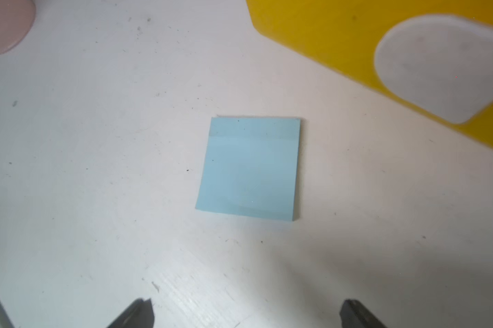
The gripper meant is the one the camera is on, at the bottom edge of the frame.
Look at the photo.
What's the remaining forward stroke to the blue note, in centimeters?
roughly 11.5 cm

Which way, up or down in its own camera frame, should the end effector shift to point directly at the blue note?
up

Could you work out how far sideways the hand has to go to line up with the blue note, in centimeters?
right by 0.8 cm

